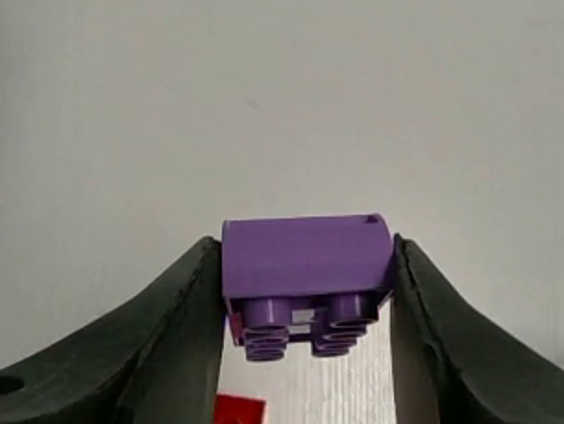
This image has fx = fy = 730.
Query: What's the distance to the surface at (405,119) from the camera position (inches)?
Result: Approx. 17.2 inches
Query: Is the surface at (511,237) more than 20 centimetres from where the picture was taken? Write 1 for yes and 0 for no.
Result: 1
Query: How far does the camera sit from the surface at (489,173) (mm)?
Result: Approx. 432 millimetres
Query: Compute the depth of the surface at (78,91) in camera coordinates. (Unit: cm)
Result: Approx. 42.6 centimetres
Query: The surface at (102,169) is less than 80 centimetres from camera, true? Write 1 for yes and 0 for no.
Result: 1
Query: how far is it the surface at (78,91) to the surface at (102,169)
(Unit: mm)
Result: Approx. 50 millimetres
